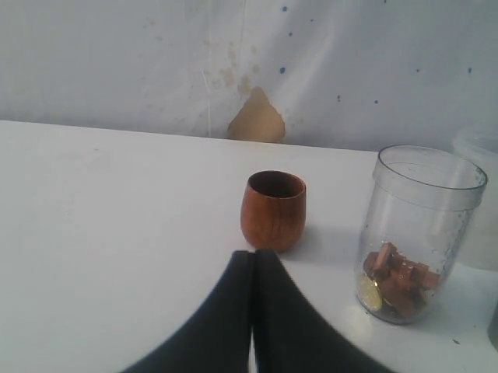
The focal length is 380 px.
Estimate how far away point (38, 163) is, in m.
0.588
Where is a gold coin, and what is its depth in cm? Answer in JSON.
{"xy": [369, 293], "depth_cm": 35.0}
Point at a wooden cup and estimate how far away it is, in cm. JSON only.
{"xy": [274, 202], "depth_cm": 39.6}
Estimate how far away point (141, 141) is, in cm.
70.5
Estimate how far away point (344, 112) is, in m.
0.748
